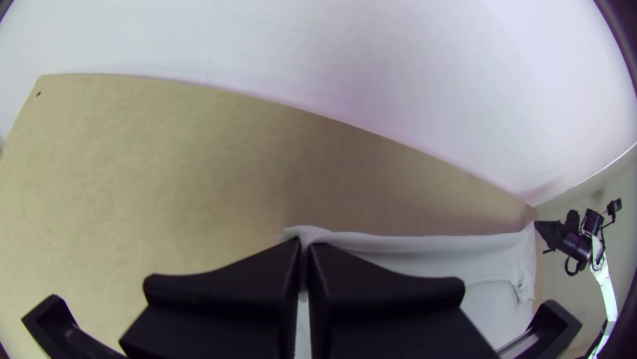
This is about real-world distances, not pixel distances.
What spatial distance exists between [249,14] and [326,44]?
0.195 ft

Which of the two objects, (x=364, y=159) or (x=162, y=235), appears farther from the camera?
(x=364, y=159)

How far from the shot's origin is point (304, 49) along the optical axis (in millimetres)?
150

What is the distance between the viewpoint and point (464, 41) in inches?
4.70

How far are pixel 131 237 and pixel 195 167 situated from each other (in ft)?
0.21

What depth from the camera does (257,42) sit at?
14.2cm

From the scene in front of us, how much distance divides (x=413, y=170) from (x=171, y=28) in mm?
257

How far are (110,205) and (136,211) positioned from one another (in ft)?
0.07

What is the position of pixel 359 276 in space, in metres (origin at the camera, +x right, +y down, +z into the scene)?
(0.014, 0.024, 0.053)

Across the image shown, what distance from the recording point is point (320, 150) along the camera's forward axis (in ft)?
0.60

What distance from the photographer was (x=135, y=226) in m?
0.11

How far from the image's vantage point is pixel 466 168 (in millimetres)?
282

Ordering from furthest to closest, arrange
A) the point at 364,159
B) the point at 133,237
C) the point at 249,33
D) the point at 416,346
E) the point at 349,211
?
the point at 364,159
the point at 349,211
the point at 249,33
the point at 133,237
the point at 416,346

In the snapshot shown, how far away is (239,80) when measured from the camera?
6.91 inches

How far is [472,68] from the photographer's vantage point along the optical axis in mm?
141

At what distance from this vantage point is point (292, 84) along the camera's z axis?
0.605 feet

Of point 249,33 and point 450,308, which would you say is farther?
point 249,33

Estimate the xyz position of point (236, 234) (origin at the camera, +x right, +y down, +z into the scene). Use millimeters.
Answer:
(-42, 33, 137)

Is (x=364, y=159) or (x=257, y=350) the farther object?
(x=364, y=159)

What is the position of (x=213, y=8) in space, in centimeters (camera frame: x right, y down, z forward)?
(-6.0, -11.6, 11.2)

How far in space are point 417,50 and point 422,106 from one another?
70 mm

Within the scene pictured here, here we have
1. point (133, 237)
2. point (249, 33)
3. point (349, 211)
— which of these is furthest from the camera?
point (349, 211)

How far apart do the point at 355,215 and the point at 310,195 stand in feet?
0.13
